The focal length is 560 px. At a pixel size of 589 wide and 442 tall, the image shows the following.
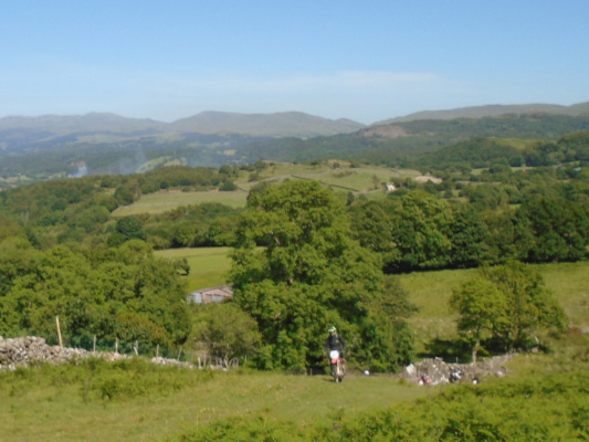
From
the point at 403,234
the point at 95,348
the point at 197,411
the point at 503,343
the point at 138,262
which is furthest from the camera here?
the point at 403,234

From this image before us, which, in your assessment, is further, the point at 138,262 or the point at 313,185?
the point at 138,262

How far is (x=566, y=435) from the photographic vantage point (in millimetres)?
8755

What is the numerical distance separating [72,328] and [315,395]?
21635mm

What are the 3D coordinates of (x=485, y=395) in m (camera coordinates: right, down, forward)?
(4.57, 4.16, 13.19)

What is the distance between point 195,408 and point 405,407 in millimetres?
5398

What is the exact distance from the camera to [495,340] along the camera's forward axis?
3623 cm

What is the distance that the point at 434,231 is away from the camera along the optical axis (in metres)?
63.0

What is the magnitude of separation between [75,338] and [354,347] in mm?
12617

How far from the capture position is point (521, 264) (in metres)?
36.3

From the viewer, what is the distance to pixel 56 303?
36.9m

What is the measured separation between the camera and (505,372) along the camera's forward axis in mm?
24108

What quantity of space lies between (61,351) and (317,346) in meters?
10.4

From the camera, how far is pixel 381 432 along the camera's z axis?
9299 mm

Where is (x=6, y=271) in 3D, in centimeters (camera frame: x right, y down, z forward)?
(-2298, 401, 4484)

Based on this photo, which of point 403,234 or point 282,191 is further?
point 403,234

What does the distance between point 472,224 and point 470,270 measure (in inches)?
228

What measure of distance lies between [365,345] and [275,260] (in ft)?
20.6

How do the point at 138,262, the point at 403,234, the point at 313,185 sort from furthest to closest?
the point at 403,234 > the point at 138,262 > the point at 313,185

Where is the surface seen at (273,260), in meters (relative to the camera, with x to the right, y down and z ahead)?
(-0.96, 1.80, 25.51)

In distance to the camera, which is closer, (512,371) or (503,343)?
(512,371)

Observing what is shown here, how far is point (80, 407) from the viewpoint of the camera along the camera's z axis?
14.3 metres

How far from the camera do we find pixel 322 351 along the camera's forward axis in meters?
24.2
